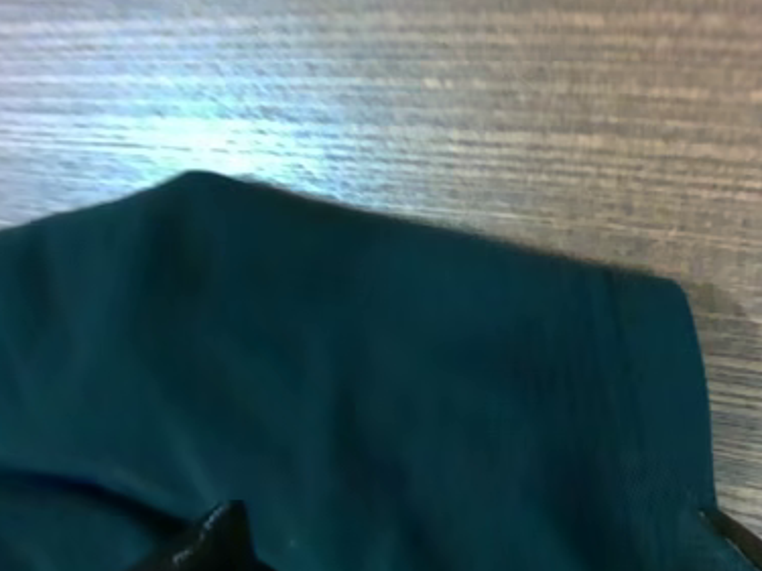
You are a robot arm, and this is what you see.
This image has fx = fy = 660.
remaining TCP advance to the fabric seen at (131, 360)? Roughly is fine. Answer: 7 cm ahead.
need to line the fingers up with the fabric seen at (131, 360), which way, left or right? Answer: Pretty sure it's left.
